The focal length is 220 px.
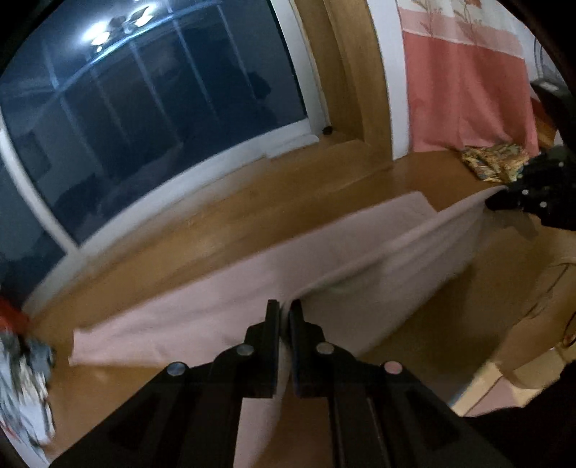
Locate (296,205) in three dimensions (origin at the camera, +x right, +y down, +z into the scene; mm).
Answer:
(25, -90, 516)

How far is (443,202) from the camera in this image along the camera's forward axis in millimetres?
410

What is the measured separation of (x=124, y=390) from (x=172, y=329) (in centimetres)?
20.7

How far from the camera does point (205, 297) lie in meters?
0.410

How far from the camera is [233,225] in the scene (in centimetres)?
48.6

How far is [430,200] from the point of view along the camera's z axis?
42.5 cm

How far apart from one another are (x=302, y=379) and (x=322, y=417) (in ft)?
0.837

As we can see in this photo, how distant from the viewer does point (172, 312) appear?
15.83 inches

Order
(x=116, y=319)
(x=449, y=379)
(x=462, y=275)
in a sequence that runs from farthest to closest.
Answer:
(x=116, y=319) → (x=462, y=275) → (x=449, y=379)

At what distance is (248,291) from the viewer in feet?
1.289

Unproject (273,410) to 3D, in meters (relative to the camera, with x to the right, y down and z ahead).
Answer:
(-0.018, 0.240, 0.252)

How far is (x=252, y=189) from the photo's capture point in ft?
1.600

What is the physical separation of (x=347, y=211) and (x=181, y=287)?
1.311 feet

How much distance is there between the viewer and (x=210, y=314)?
0.385 metres

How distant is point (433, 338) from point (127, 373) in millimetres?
590

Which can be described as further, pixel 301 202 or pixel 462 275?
pixel 301 202

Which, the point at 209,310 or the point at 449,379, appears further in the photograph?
the point at 209,310
